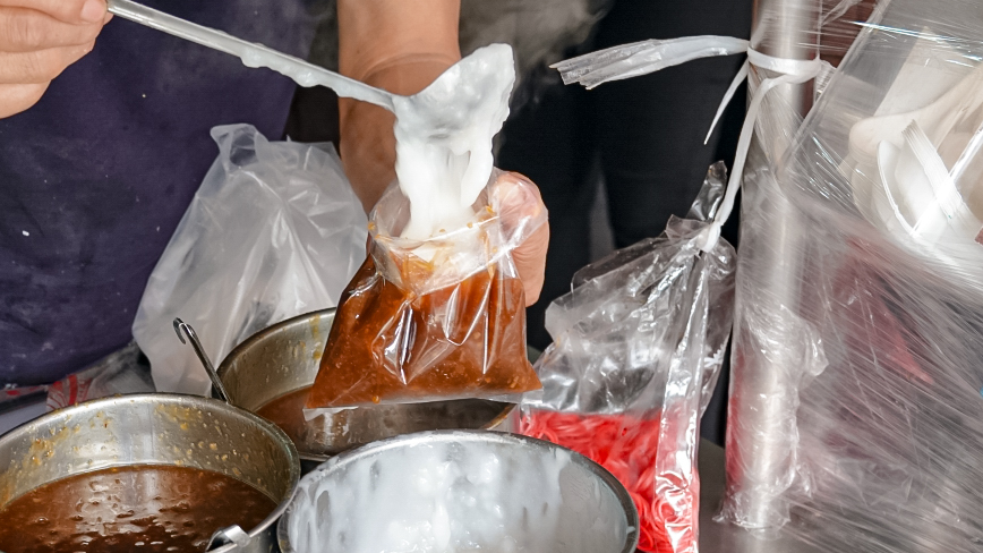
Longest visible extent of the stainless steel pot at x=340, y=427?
19.1 centimetres
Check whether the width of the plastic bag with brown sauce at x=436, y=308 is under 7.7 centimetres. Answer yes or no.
no
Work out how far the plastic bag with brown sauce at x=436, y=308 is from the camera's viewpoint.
94.7 centimetres
